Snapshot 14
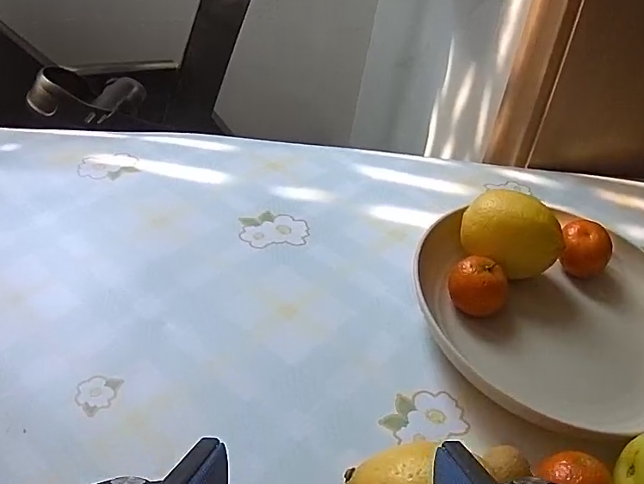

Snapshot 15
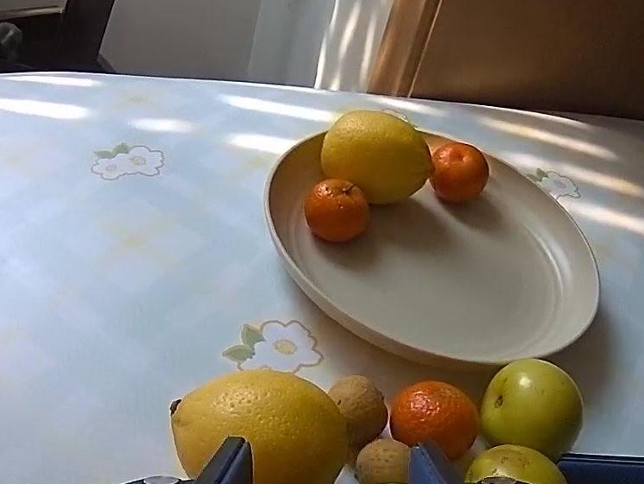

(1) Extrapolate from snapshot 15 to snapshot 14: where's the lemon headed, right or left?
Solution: right
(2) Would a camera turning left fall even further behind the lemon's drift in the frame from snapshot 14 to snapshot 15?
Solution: no
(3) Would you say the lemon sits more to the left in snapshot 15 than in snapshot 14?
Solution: yes
